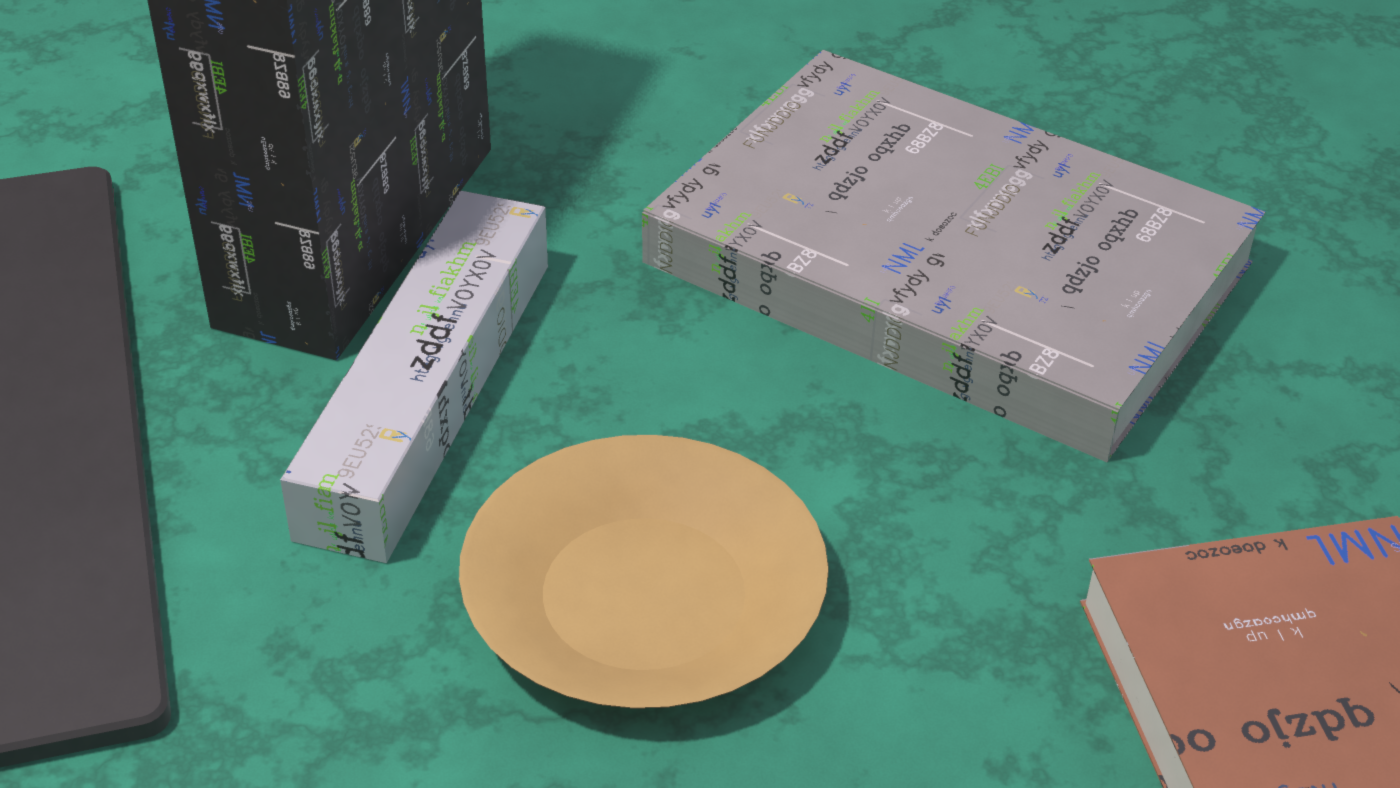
> the depth at point (x=505, y=103)? Use inches.
41.0 inches
> Point (x=1163, y=72) is it farther from camera than the book at (x=957, y=248)? Answer yes or no.
yes
> Can you tell how far the plate at (x=643, y=571) is from the camera? Use inches.
31.5 inches
> From the box at (x=415, y=379), how far is the book at (x=957, y=248)? Use inches.
10.0 inches
